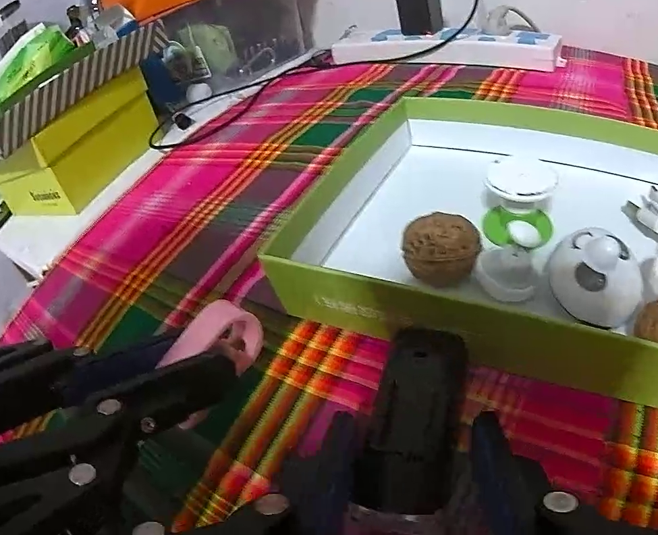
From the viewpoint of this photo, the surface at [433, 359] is 0.121 m away.
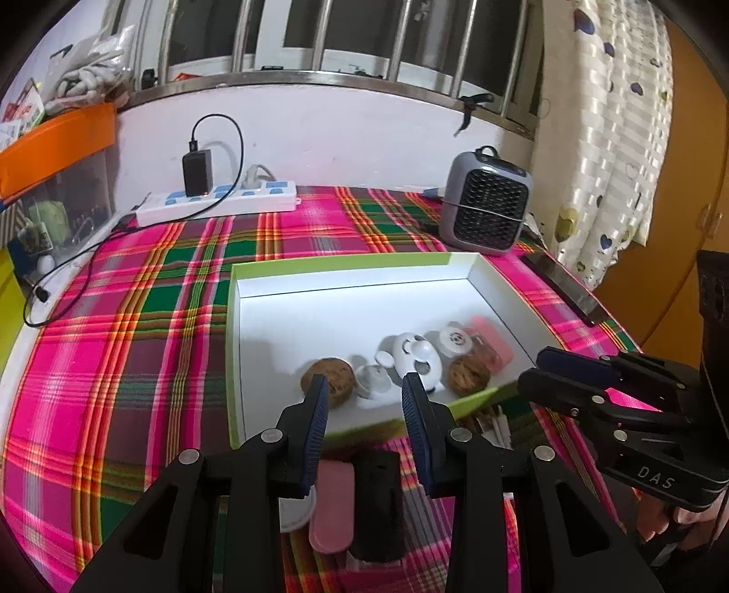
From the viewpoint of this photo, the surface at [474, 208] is 0.316 m away.
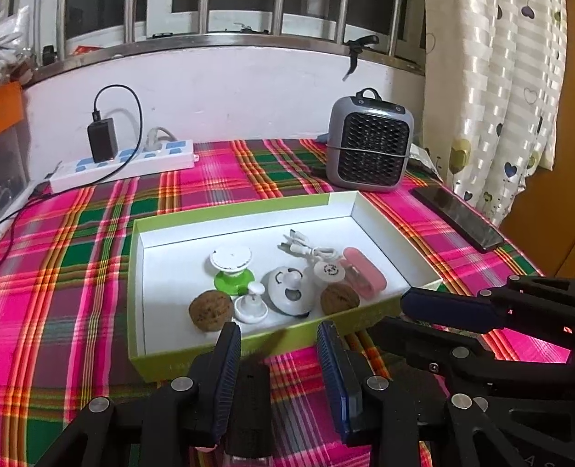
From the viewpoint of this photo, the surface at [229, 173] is 0.414 m away.
